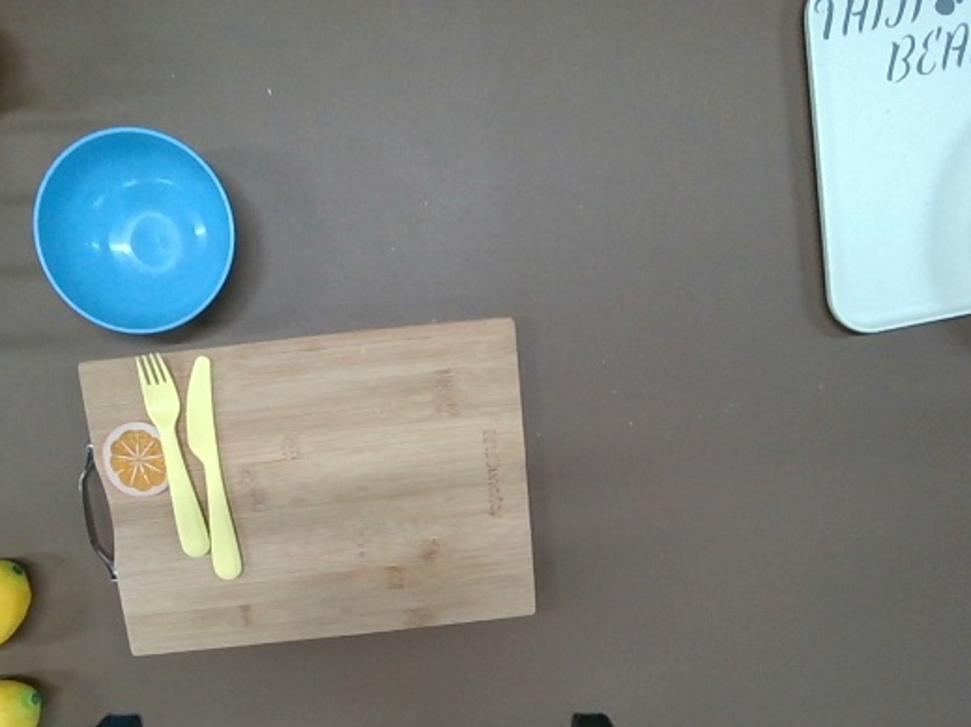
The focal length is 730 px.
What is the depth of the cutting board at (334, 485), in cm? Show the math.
Actual span ≈ 32.1 cm
Edge pixels: (108, 508), (523, 466)
Apparent span = √((523 − 108)² + (508 − 466)²) = 417 px
Depth = focal length × actual span ÷ apparent span = 730 × 32.1 ÷ 417 = 56.2 cm
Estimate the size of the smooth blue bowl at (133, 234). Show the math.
Actual span ≈ 13.2 cm
Edge pixels: (59, 156), (206, 303)
Apparent span = √((206 − 59)² + (303 − 156)²) = 208 px
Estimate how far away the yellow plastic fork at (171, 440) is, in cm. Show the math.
Actual span ≈ 15.6 cm
Edge pixels: (150, 356), (200, 555)
Apparent span = √((200 − 150)² + (555 − 356)²) = 205 px
Depth = focal length × actual span ÷ apparent span = 730 × 15.6 ÷ 205 = 55.6 cm
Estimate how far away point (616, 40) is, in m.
0.52
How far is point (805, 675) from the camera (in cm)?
61.2
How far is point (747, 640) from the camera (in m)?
0.60
